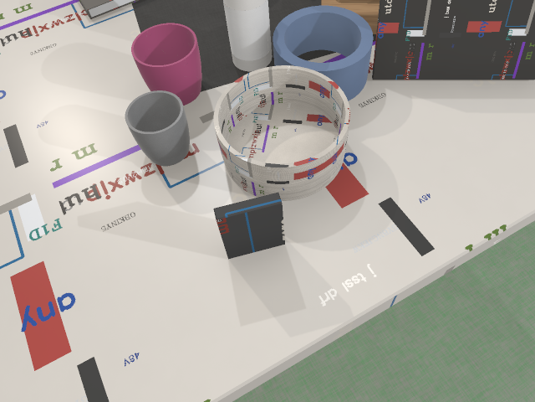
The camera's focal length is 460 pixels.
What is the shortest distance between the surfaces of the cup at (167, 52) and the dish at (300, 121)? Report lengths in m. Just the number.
0.051
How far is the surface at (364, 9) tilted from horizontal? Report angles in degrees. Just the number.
1
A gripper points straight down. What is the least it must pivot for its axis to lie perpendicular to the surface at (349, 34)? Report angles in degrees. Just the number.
90
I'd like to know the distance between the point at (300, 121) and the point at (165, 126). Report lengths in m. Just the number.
0.133
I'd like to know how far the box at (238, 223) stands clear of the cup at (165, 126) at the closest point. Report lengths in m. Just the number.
0.101
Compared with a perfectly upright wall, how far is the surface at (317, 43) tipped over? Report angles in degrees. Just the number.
0
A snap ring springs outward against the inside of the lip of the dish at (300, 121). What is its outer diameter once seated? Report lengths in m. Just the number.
0.111
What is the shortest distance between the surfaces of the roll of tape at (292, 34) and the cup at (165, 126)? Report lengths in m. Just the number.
0.107
